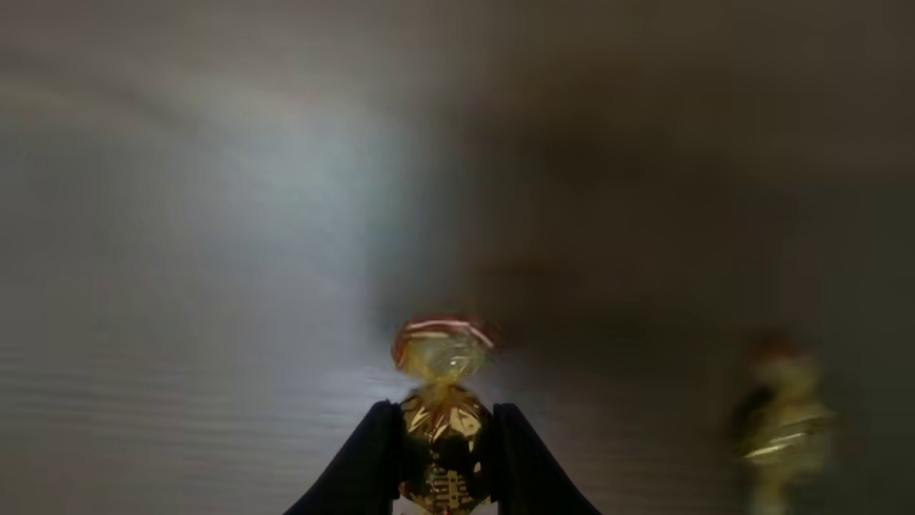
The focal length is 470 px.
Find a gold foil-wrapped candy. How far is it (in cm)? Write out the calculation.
Location: (443, 348)
Edges: (403, 417), (491, 417)
Span in the image = 491 − 403 = 88 px
Actual span ≈ 1.6 cm
Depth = focal length × actual span ÷ span in the image = 470 × 1.6 ÷ 88 = 8.5 cm
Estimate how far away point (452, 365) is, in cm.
8.8
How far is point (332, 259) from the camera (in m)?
0.139
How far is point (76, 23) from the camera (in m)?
0.126
